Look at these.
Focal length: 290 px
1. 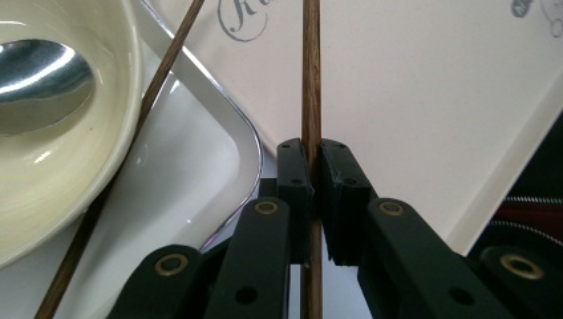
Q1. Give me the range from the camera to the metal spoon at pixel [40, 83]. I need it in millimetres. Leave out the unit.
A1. 110

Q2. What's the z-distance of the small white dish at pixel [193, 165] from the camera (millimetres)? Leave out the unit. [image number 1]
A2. 151

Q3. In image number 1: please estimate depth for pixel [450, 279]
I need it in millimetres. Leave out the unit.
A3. 52

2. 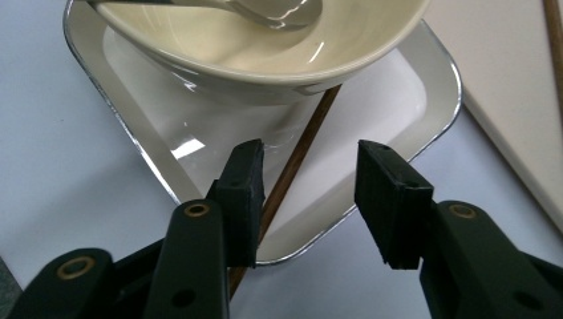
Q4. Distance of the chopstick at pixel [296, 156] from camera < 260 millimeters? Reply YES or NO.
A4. YES

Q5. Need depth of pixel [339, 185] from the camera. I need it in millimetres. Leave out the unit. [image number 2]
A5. 142

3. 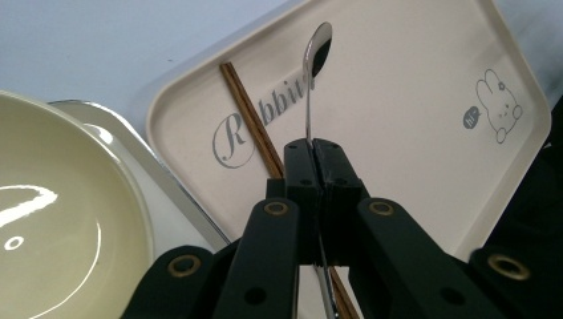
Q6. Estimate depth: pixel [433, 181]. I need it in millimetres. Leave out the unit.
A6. 268

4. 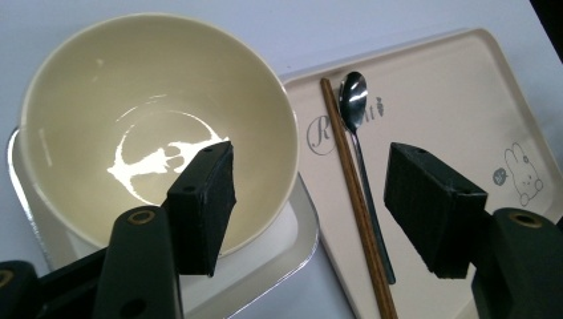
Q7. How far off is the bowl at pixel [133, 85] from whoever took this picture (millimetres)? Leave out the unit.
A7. 166

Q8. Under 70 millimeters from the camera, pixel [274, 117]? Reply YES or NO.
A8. NO

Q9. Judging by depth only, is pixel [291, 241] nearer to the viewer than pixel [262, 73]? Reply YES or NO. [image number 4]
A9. NO

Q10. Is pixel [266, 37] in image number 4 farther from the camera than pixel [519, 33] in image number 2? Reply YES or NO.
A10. YES

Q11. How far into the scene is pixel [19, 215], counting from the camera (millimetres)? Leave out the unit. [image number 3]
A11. 140

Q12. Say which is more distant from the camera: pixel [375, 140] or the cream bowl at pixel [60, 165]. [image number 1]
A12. pixel [375, 140]

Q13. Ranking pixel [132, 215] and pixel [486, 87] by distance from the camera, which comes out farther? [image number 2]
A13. pixel [486, 87]

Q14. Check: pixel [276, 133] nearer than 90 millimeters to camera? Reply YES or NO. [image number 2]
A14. NO

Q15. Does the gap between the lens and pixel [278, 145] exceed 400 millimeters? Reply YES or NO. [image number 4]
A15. NO

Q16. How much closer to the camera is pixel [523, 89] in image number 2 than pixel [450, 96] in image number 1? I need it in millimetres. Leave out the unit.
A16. 46

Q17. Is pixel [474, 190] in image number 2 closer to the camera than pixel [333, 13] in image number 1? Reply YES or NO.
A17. YES

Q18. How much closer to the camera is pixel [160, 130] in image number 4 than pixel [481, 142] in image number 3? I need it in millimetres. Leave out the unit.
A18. 118

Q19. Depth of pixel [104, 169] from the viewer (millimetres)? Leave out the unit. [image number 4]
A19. 161

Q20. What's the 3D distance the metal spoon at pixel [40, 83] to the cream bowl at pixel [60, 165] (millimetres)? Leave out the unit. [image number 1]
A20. 34

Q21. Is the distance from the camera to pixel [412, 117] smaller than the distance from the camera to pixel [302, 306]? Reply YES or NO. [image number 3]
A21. NO

